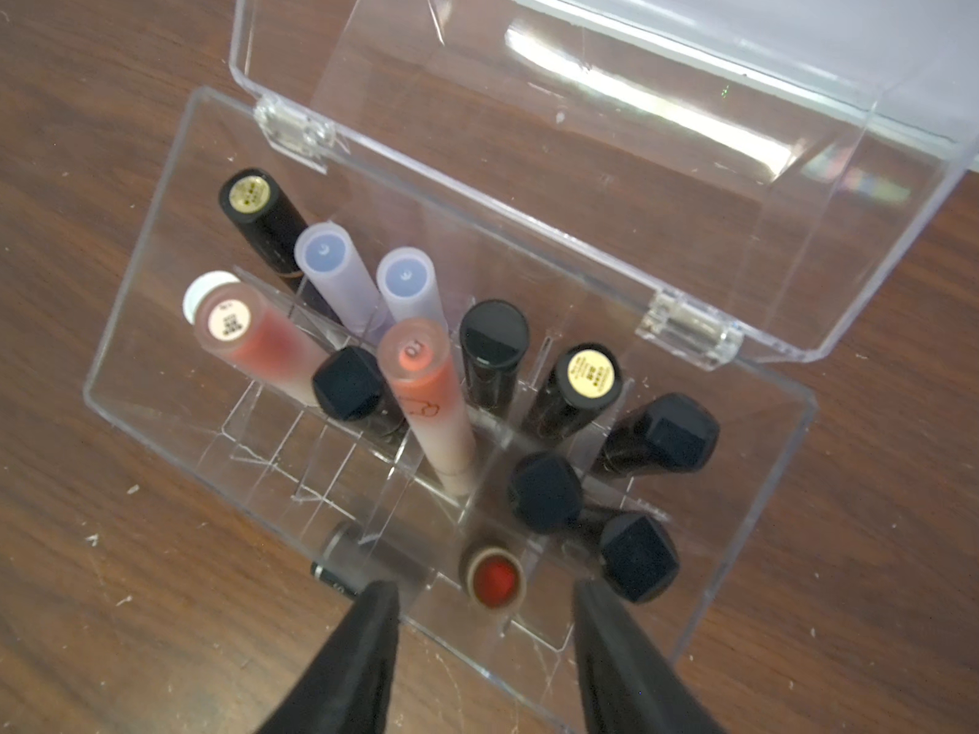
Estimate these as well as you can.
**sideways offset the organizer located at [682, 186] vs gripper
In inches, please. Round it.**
Just about 5 inches right.

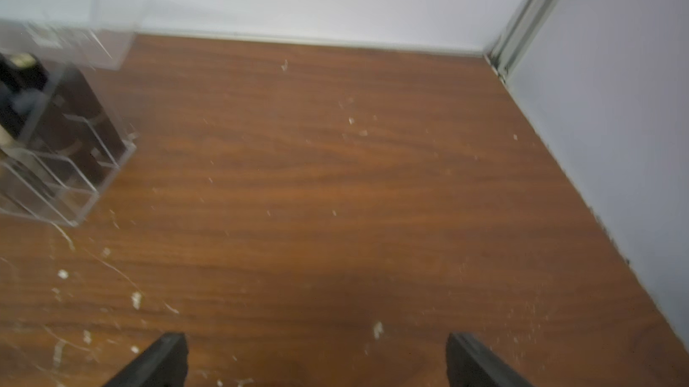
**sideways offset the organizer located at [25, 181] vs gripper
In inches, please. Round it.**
Just about 8 inches left.

